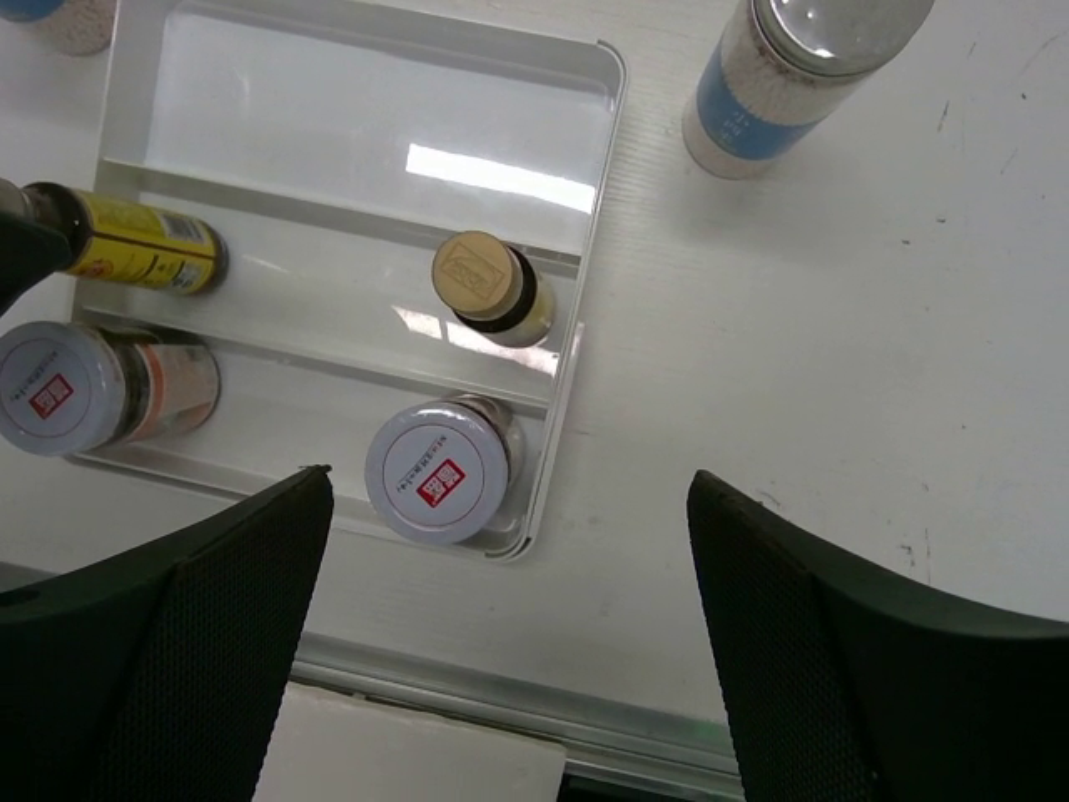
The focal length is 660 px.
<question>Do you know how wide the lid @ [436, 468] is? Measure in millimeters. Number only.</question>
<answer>60</answer>
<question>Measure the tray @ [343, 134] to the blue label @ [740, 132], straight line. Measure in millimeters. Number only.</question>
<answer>216</answer>
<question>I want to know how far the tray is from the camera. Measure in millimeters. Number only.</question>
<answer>367</answer>
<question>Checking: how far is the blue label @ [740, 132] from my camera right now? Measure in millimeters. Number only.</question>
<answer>296</answer>
